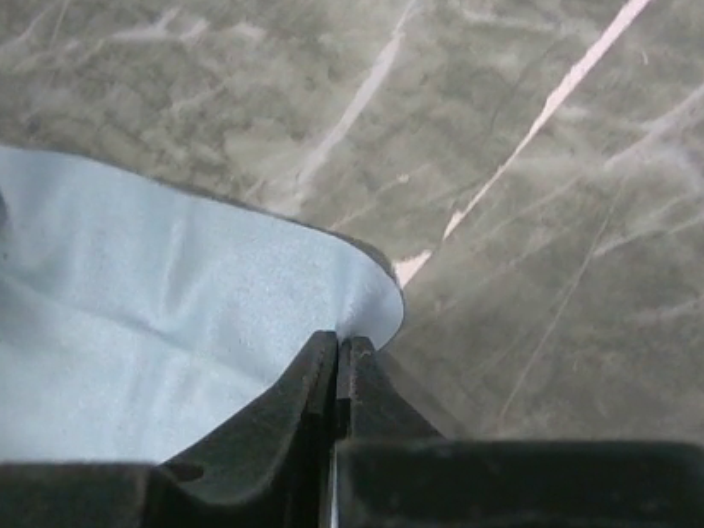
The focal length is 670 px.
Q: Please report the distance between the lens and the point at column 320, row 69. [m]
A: 0.155
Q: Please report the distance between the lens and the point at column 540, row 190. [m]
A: 0.141
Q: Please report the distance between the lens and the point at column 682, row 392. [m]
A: 0.134
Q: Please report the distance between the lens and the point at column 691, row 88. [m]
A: 0.132
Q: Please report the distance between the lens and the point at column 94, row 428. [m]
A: 0.176
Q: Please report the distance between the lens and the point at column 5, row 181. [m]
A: 0.182
